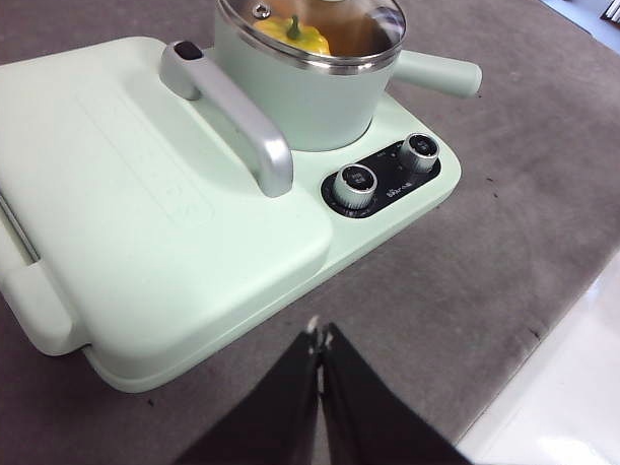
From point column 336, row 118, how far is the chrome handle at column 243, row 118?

10.1cm

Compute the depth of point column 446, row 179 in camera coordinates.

41.7cm

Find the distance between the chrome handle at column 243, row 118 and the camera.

30.4cm

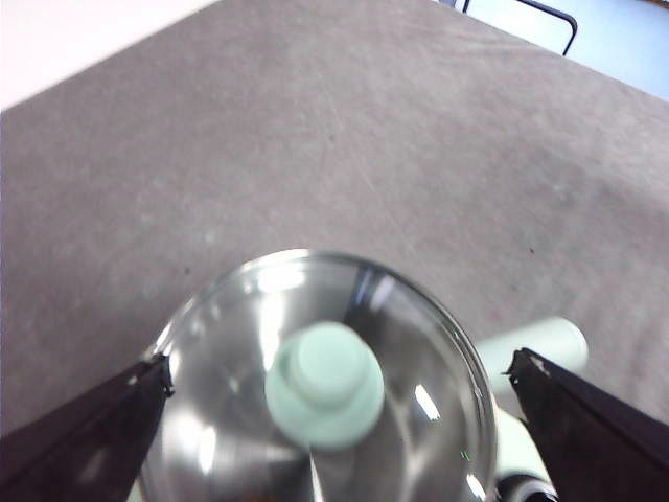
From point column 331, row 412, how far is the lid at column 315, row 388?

1.4cm

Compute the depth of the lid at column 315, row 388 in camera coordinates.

18.1cm

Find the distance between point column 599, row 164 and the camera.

55.9cm

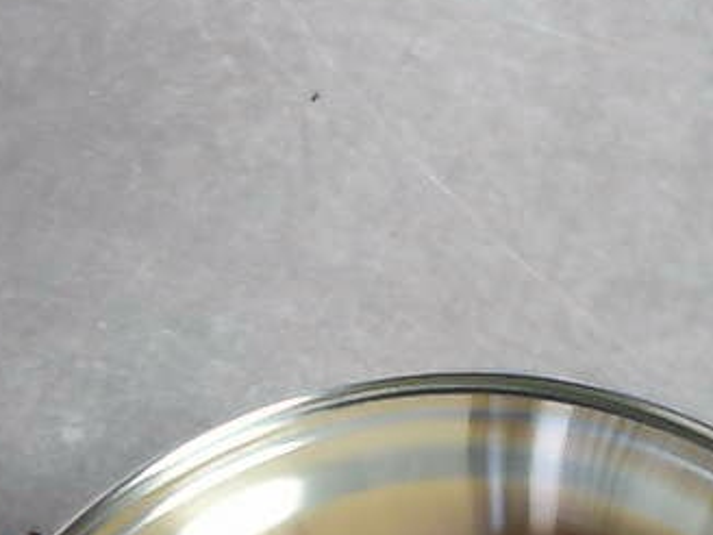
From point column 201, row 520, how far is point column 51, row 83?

35.8cm

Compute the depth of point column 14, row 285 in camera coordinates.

39.8cm

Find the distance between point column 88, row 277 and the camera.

39.8cm

